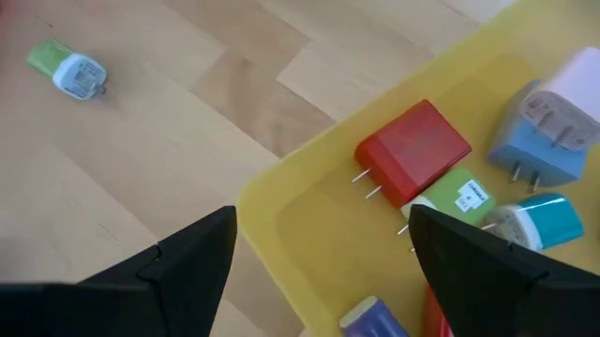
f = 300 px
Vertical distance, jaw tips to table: 9.5 cm
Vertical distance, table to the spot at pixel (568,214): 3.5 cm
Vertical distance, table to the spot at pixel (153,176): 0.0 cm
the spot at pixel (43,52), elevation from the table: 3.0 cm
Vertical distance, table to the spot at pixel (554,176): 2.6 cm
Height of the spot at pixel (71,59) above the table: 3.0 cm
